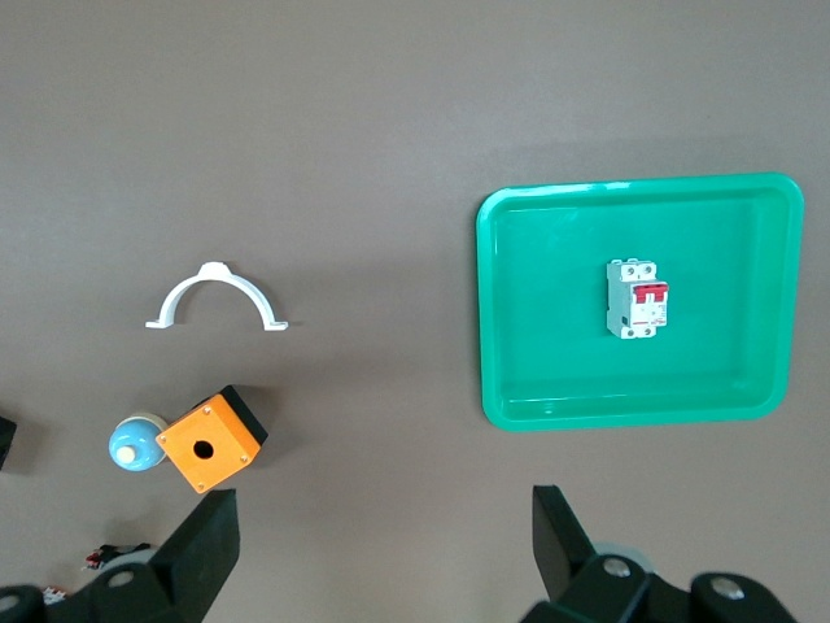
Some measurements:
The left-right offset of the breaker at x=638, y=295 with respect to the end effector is 23 cm right.
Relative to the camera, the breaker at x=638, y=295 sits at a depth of 48 cm.
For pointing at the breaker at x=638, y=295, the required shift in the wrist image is up.
